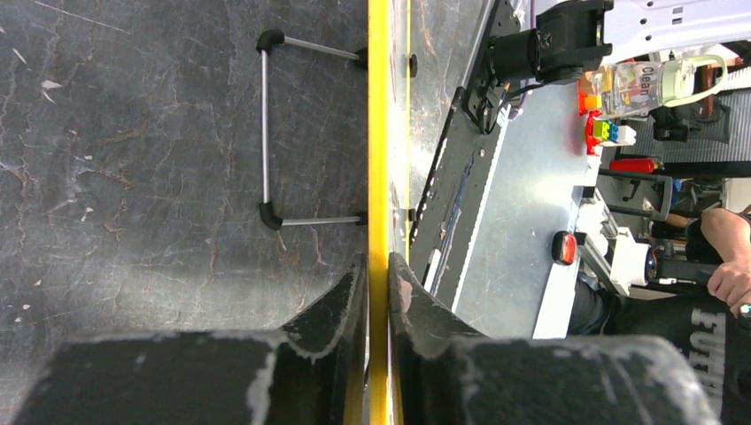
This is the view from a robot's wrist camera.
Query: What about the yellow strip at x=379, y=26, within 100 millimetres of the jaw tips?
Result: yes
